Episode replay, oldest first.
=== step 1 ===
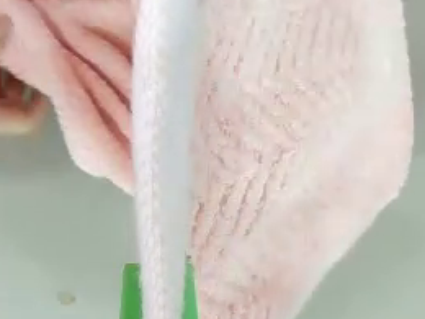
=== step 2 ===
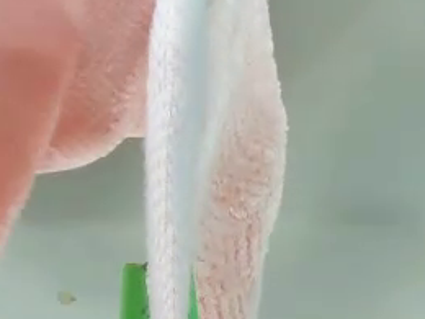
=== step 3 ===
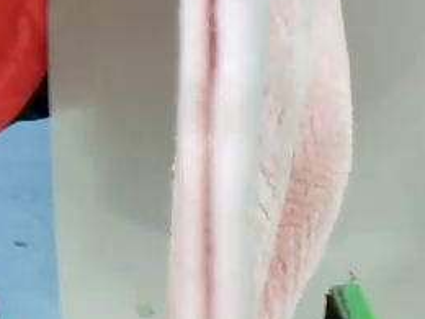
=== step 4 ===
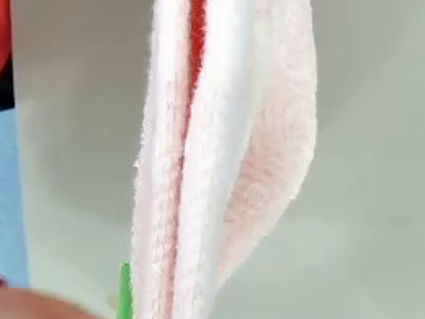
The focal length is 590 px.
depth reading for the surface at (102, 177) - 56.2 cm.
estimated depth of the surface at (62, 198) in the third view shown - 60.6 cm.
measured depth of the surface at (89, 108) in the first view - 46.3 cm.
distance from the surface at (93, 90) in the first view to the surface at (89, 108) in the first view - 1.5 cm.
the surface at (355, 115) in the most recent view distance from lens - 49.0 cm.
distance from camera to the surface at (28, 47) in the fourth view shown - 54.8 cm.
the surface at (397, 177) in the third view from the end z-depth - 49.4 cm.
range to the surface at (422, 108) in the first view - 47.4 cm.
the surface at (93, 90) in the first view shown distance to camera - 46.5 cm.
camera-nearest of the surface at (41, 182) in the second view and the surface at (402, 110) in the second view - The surface at (402, 110) in the second view.
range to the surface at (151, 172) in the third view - 56.7 cm.
